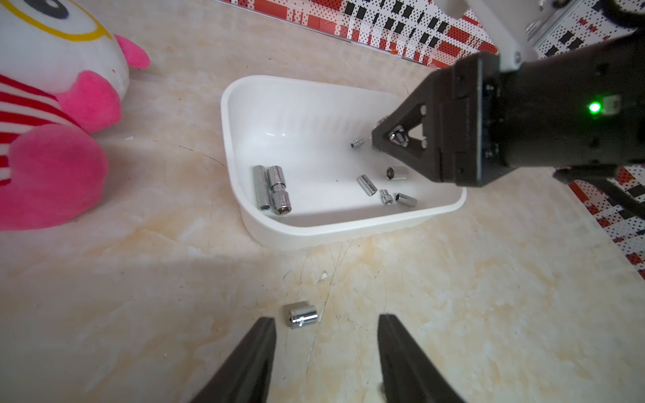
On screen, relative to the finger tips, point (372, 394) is lower.
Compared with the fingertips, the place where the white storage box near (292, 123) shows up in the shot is higher.
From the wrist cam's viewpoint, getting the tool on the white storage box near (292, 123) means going up.
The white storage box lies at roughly 271 millimetres from the camera.
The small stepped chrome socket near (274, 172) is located 165 millimetres from the end effector's fingertips.
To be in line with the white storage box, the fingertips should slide 40 millimetres left.
